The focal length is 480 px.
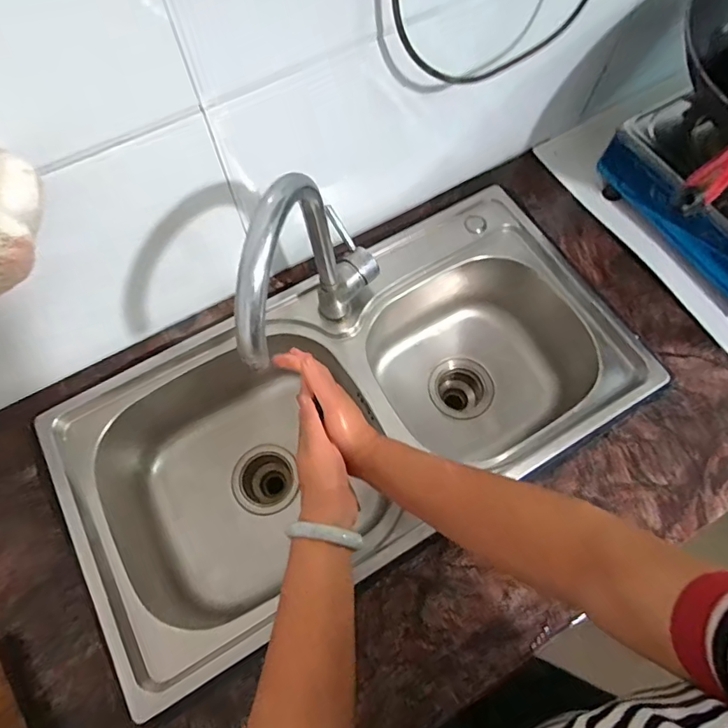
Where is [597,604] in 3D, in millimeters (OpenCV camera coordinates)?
(171, 176, 362)

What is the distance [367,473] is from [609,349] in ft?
1.382

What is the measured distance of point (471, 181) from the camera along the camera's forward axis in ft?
2.645

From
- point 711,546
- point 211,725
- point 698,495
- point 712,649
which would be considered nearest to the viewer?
point 712,649

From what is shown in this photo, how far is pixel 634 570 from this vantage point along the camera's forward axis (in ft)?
1.151

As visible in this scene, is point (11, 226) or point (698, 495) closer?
point (11, 226)

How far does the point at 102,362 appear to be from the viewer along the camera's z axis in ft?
2.106

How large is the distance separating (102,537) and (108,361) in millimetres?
225

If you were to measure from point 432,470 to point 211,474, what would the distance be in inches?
18.58

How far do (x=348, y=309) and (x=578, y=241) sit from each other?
368 millimetres

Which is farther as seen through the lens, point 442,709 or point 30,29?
point 442,709

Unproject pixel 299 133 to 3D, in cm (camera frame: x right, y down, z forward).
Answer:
(-10.5, -37.3, 77.3)

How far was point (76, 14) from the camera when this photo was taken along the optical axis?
0.392 metres

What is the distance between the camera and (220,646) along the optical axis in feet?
1.836

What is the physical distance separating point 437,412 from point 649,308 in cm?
35.1

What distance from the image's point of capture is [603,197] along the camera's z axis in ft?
2.502

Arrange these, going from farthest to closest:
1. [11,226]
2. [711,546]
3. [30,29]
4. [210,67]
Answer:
[711,546], [210,67], [30,29], [11,226]

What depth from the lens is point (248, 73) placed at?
0.718m

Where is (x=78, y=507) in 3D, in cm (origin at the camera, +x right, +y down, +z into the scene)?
(-34.9, 17.5, 58.7)

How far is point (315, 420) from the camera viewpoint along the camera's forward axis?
1.559 ft

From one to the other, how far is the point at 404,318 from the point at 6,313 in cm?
53.7

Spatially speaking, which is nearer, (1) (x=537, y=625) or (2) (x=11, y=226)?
(2) (x=11, y=226)

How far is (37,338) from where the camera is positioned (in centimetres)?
57.9
